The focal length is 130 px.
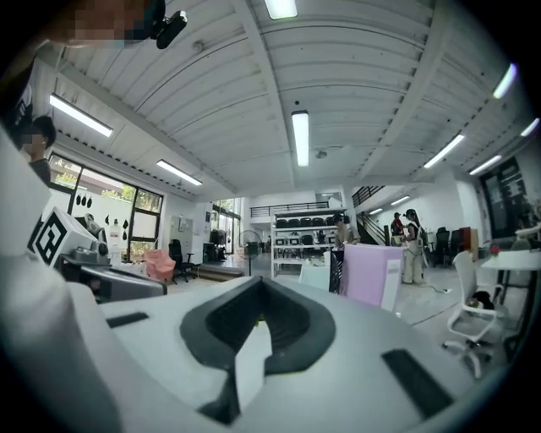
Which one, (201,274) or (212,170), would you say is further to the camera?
(201,274)

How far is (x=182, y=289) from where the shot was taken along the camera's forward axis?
2.370m

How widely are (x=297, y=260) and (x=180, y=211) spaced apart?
4159 mm

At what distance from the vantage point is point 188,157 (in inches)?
90.99

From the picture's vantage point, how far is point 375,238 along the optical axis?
4.523 m

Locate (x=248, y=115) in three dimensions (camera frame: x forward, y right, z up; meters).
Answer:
(1.576, -0.205, 1.472)

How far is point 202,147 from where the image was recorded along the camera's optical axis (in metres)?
2.185

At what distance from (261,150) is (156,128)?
6.410 ft

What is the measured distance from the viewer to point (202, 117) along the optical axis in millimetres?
1516

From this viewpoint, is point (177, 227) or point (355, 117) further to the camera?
point (177, 227)

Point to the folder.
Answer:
[372,275]

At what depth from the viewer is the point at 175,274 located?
303.5cm

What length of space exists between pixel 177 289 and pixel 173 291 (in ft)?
0.404

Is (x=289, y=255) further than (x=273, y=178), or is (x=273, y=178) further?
(x=289, y=255)

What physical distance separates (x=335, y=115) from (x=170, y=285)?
4746 mm

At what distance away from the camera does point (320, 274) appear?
1945 mm

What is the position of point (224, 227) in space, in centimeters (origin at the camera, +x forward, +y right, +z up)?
(559.0, -173.6, -49.3)

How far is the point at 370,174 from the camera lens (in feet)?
9.714
